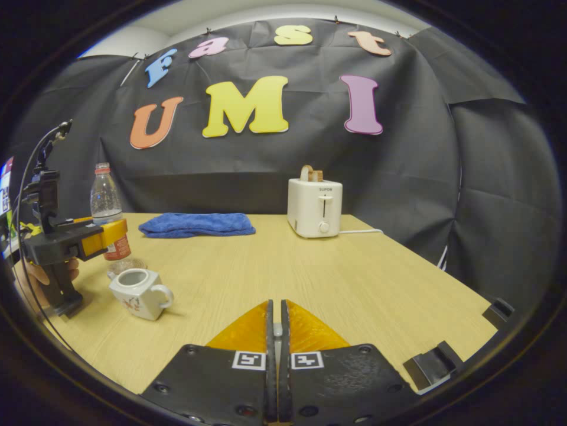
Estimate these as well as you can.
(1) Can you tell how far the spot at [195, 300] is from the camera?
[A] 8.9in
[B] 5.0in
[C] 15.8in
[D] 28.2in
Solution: [A] 8.9in
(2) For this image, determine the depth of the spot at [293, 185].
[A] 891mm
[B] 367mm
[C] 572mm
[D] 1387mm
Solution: [C] 572mm
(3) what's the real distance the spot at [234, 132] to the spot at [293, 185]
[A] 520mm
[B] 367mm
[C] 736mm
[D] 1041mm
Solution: [B] 367mm
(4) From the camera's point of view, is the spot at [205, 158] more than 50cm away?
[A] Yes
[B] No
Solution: [A] Yes
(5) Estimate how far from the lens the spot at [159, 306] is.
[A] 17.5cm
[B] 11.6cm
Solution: [A] 17.5cm
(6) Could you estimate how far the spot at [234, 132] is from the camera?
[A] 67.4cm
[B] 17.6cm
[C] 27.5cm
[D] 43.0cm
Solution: [A] 67.4cm
